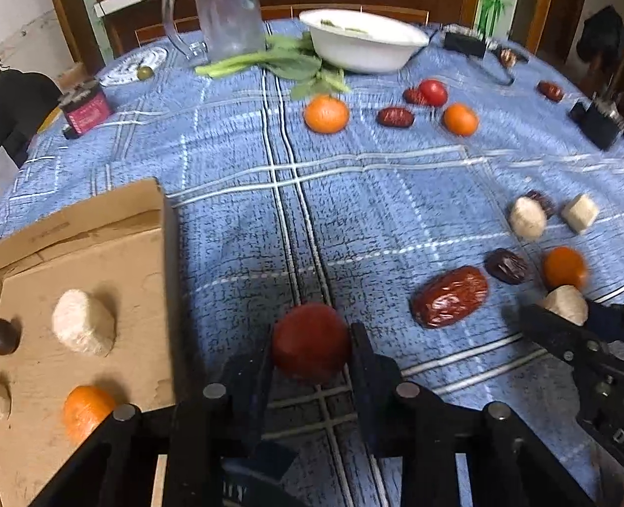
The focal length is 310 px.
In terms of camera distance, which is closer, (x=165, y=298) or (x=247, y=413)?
(x=247, y=413)

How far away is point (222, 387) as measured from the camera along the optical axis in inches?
3.10

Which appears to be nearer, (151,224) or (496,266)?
(496,266)

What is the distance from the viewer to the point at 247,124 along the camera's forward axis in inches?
9.72

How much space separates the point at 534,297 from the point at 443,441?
0.489 feet

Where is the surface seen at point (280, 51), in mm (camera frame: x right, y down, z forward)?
(-37, -243, 308)

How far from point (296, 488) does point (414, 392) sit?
83 millimetres

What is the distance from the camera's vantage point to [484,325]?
0.149 meters

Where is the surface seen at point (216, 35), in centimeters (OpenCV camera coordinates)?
(-11.6, -26.5, 28.8)

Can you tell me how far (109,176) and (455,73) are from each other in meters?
0.412

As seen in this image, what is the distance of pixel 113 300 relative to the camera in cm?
15.9

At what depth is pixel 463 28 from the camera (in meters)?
0.430

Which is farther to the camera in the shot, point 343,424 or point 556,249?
point 556,249

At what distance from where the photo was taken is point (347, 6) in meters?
0.642

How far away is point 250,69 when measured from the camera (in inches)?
12.36

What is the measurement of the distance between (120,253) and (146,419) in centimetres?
14.4

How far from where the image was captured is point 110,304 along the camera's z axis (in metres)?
0.157

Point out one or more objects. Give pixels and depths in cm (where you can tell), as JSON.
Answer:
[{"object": "cardboard box", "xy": [65, 231], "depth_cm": 16.2}, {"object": "dark round fruit", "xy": [5, 336]}, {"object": "red tomato", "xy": [311, 338], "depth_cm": 10.2}]
